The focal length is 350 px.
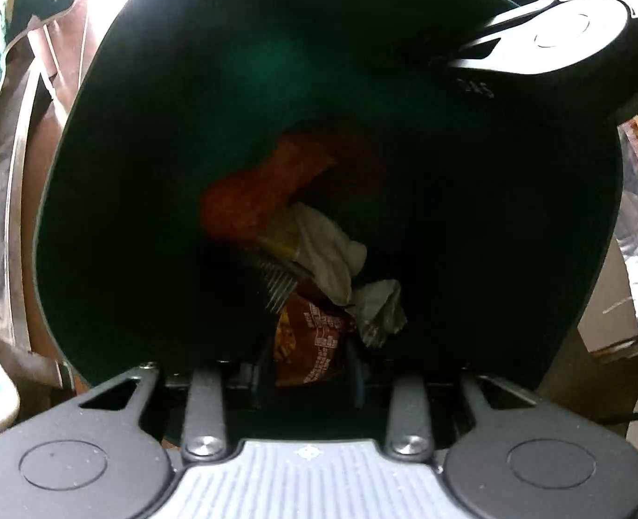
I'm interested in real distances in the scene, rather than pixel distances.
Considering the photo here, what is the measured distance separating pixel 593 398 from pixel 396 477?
57.0 centimetres

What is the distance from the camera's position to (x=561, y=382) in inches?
15.60

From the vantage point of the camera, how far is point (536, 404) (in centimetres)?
6.9

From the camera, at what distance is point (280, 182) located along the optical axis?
0.699 feet

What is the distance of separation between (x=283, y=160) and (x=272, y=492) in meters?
0.194

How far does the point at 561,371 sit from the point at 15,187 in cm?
78.4

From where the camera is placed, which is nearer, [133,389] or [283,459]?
[283,459]

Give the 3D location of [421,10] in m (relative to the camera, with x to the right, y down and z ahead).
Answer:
(0.037, -0.087, 0.095)

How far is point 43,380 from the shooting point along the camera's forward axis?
0.942 feet

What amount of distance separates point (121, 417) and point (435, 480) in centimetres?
6.7

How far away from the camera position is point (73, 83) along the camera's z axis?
0.543 metres

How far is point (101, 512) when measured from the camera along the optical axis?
36 millimetres

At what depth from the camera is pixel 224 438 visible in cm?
6.2

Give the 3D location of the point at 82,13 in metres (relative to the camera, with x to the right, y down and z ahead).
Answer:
(-0.775, -0.819, 0.727)

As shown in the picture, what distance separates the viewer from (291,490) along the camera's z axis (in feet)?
0.161

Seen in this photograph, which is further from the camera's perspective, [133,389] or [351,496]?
[133,389]

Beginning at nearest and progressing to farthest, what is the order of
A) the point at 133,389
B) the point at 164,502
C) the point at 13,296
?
the point at 164,502
the point at 133,389
the point at 13,296

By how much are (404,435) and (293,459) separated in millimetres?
23

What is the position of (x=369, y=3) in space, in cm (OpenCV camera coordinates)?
(2.0, -9.5, 10.4)

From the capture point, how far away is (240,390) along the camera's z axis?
91 mm

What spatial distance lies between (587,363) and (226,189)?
56.7 cm

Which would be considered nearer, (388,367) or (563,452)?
(563,452)

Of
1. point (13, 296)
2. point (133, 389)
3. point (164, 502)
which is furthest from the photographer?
point (13, 296)
